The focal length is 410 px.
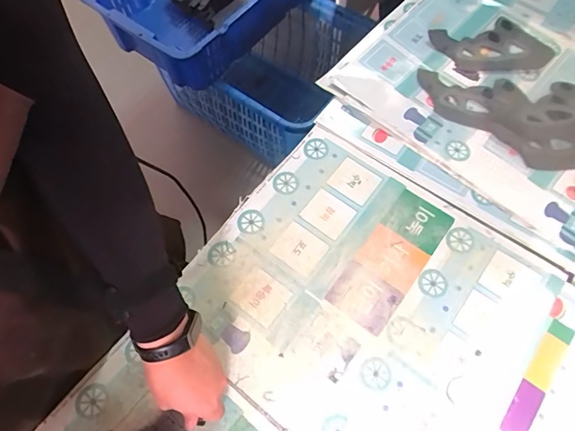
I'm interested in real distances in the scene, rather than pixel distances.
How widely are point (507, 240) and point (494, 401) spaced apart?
0.228 metres

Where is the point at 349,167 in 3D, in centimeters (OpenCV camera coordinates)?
(10.0, -7.7, 65.8)

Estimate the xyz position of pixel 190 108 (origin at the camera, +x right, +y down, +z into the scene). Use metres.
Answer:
(-0.372, -0.409, 1.563)

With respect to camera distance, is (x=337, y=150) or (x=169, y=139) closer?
(x=337, y=150)

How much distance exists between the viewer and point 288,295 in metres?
0.564

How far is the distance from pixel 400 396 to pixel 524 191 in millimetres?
381

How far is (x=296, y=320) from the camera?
54.9 cm

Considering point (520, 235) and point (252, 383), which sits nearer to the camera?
point (252, 383)

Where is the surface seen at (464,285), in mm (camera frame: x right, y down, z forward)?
(251, 100, 579)

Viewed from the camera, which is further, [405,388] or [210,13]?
[210,13]

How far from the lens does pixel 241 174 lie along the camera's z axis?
1585 mm

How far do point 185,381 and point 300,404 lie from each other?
0.523 feet

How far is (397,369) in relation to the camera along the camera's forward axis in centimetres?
52.7

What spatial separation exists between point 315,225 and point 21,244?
1.242 ft

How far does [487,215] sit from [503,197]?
1.72 inches

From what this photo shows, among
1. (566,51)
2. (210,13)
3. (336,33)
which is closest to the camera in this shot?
(566,51)

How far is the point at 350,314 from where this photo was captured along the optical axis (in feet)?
1.829

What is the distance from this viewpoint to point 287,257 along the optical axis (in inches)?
23.15

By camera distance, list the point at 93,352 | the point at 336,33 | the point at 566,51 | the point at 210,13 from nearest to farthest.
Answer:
the point at 93,352
the point at 566,51
the point at 210,13
the point at 336,33

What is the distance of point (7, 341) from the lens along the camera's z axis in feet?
1.175

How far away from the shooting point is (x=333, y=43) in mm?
1502

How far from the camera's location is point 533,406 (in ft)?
1.702

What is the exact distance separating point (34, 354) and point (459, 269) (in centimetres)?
53.3
